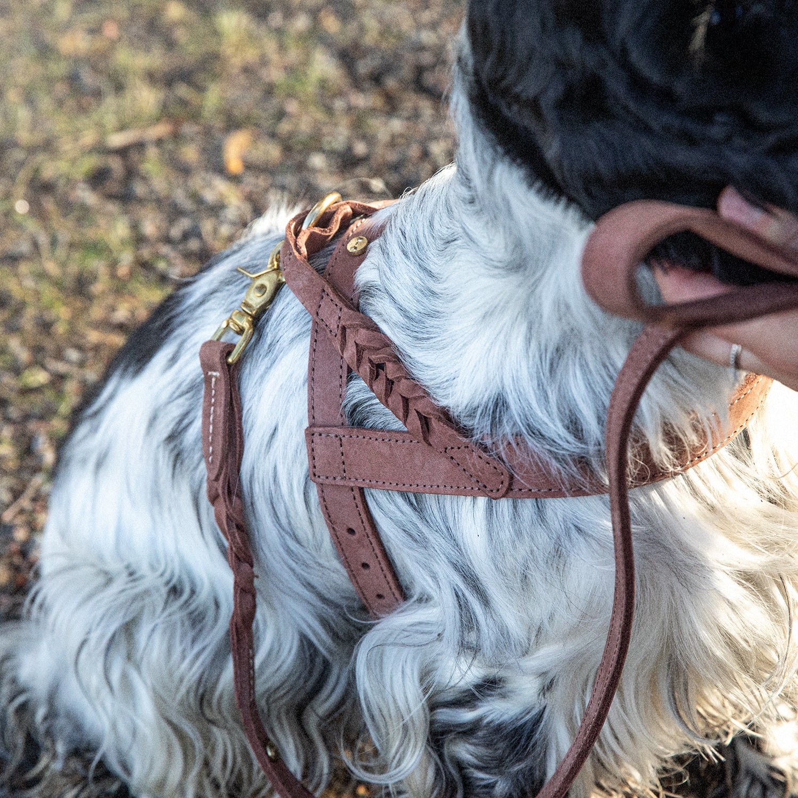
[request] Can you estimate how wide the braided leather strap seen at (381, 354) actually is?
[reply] About 2.1 cm
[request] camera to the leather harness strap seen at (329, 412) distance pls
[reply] About 64.2 cm
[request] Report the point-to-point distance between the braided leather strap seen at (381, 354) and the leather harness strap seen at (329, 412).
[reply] About 4.4 cm
